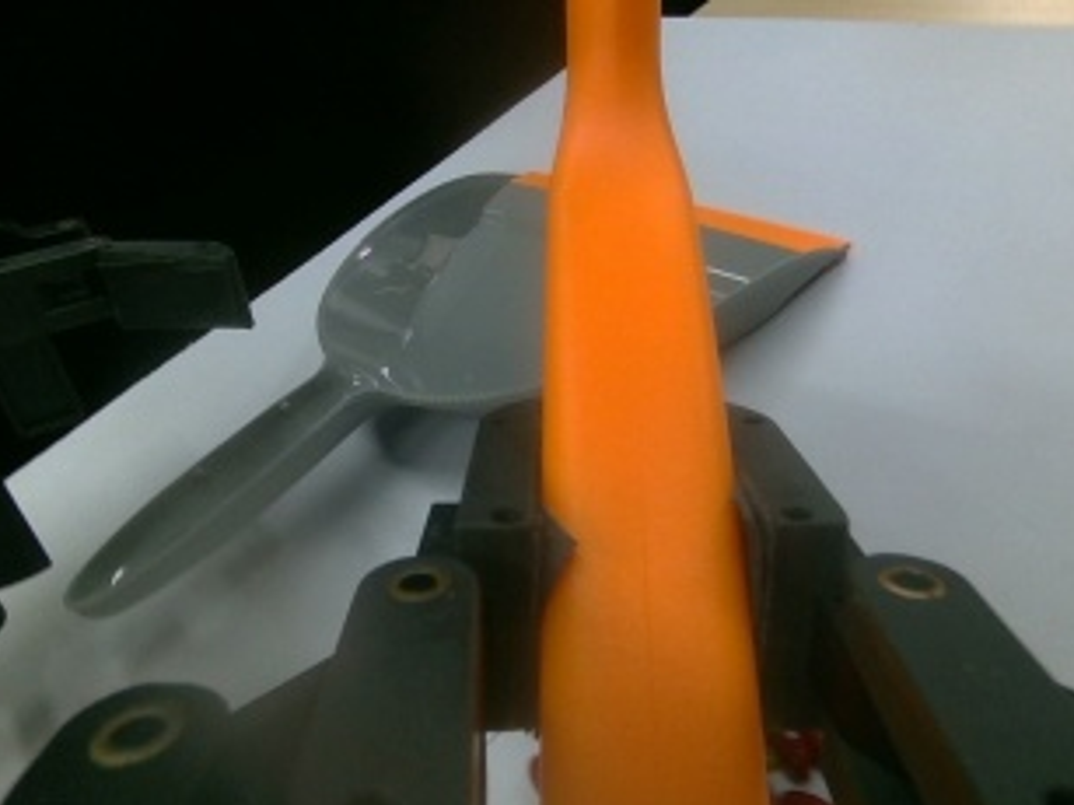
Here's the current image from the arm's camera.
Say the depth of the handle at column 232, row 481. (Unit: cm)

The depth is 23.1 centimetres.

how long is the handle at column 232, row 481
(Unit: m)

It measures roughly 0.103 metres.

